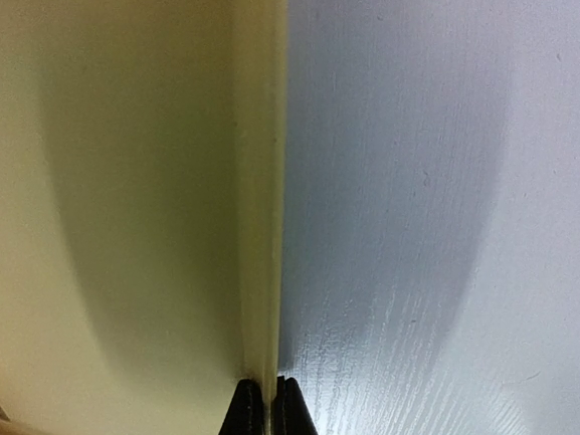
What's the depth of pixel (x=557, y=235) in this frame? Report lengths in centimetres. Around 8.1 centimetres.
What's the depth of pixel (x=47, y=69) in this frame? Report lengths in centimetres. Around 6.0 centimetres.
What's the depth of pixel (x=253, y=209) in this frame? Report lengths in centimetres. Around 7.4 centimetres.
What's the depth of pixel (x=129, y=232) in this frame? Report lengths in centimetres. Around 7.6 centimetres.
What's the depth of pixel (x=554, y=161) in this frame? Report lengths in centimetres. Around 7.2 centimetres.
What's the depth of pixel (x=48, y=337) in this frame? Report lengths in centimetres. Around 9.0 centimetres.
